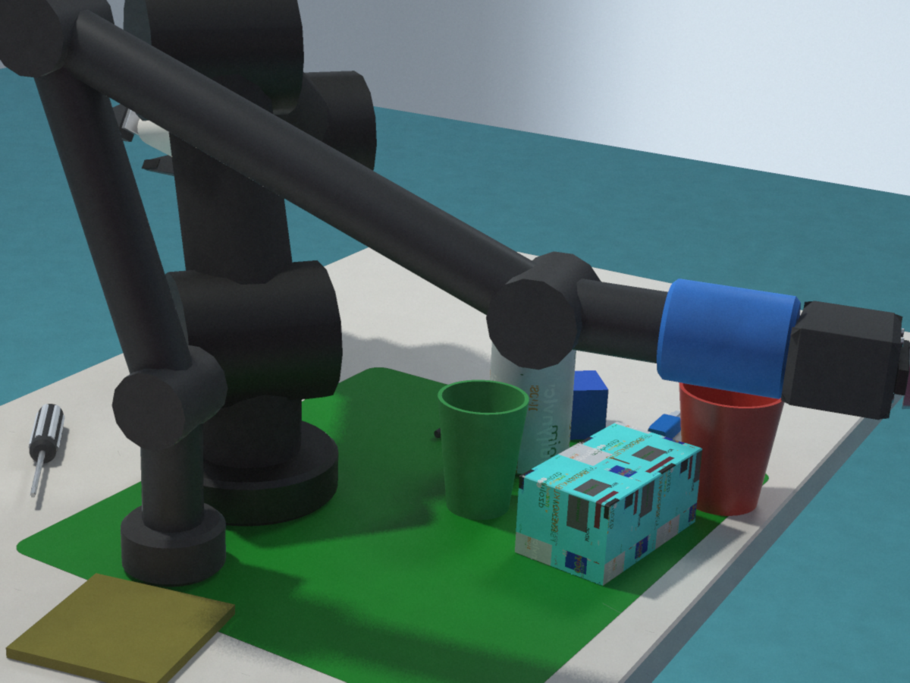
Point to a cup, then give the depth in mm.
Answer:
(481, 445), 1170 mm

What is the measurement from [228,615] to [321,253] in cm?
360.0

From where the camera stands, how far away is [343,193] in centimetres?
94.6

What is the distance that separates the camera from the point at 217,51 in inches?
45.68

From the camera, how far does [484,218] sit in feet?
16.482

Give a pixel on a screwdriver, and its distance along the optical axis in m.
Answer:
(45, 439), 1.252 m

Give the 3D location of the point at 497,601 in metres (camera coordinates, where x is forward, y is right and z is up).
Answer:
(1.086, 0.028, -0.174)

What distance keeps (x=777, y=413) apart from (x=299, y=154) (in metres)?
0.442

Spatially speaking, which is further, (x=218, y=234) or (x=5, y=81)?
(x=5, y=81)

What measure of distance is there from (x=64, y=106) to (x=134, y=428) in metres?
0.211

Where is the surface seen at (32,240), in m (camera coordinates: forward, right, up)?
(4.613, -1.205, 0.286)

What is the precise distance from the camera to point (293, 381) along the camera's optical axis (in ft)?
3.819

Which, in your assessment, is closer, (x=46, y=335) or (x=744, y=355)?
(x=744, y=355)

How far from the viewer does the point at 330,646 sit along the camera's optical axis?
1.023m

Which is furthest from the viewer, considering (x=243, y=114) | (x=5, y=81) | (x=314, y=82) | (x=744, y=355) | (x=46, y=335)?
(x=5, y=81)

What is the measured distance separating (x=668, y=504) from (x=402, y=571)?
0.655 feet

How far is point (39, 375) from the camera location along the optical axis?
3.663m

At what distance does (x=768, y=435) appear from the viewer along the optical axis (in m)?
1.201

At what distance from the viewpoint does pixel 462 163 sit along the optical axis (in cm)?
567.5
